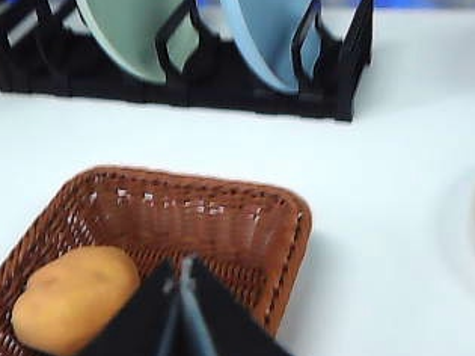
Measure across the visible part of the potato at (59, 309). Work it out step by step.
Real size ≈ 8.4 cm
Opposite edges: (24, 345), (120, 249)
Size in pixels = √((120 − 24)² + (345 − 249)²) = 136 px
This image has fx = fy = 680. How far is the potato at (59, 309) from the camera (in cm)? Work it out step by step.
Distance = focal length × real size ÷ size in pixels = 680 × 8.4 ÷ 136 = 42.0 cm
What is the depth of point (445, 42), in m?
0.715
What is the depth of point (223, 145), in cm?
63.2
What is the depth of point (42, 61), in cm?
74.9
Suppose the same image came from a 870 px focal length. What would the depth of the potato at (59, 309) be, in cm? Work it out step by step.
Distance = focal length × real size ÷ size in pixels = 870 × 8.4 ÷ 136 = 53.7 cm
